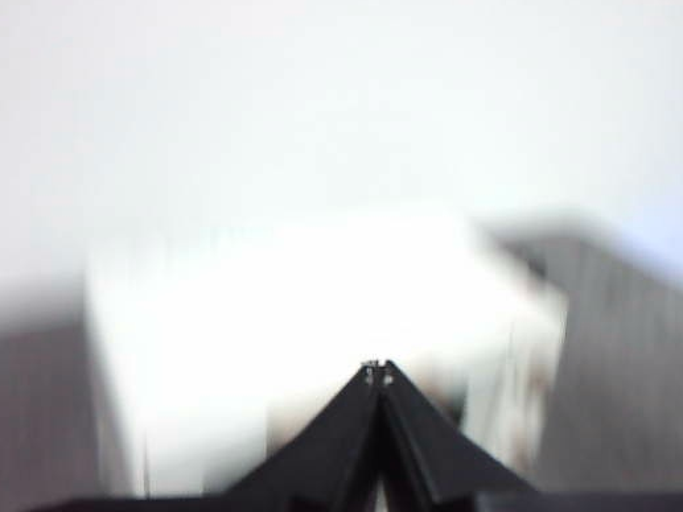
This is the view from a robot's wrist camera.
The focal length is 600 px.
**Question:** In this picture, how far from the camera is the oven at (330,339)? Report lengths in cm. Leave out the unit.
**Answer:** 43.3

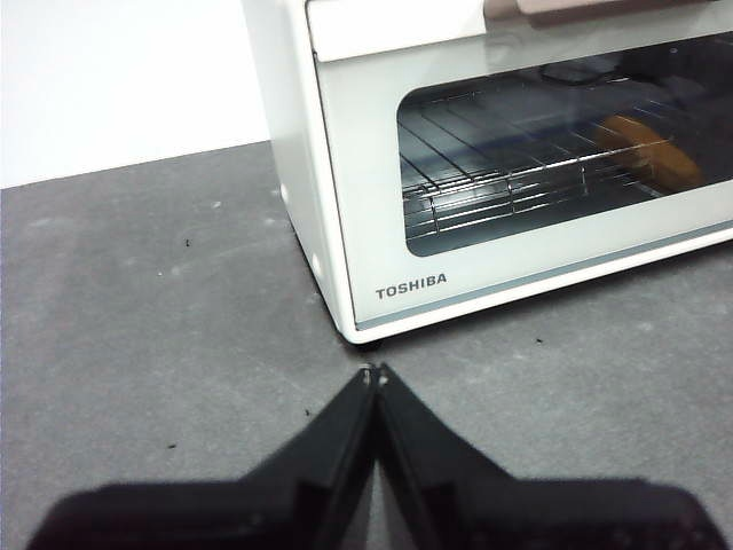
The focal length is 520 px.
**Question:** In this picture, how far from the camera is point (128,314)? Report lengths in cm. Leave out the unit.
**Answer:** 38.7

